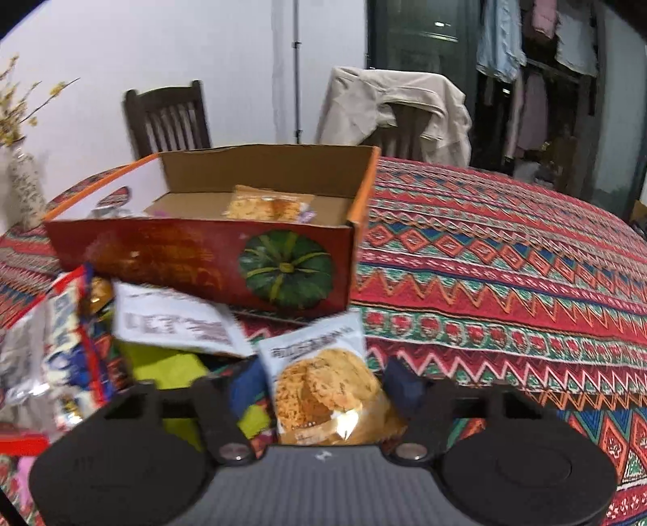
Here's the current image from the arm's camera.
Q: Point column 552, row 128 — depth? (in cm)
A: 230.9 centimeters
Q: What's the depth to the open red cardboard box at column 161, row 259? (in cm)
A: 19.3 centimeters
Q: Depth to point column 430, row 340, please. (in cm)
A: 18.4 centimeters
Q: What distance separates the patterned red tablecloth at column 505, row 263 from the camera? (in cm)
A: 25.6 centimeters
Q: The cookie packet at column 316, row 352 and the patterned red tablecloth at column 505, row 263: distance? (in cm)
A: 22.3 centimeters
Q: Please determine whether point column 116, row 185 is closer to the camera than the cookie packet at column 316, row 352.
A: nope
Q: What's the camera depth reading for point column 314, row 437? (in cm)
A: 10.5 centimeters
